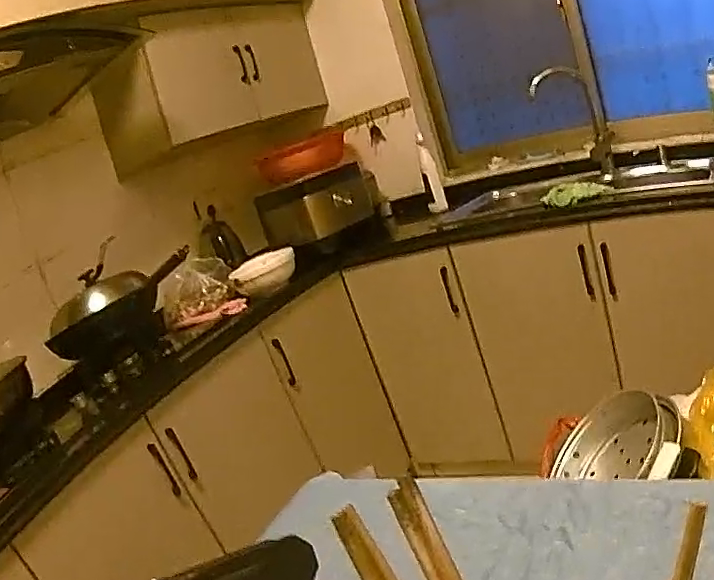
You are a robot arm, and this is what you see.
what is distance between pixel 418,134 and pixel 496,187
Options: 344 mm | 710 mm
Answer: 344 mm
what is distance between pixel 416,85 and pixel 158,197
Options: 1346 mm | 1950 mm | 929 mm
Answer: 929 mm
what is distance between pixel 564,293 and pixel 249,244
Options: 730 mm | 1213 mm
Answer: 1213 mm
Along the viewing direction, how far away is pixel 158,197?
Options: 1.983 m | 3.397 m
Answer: 1.983 m
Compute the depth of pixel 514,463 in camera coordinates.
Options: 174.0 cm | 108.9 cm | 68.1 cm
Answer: 174.0 cm
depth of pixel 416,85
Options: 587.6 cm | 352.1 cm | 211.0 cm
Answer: 211.0 cm
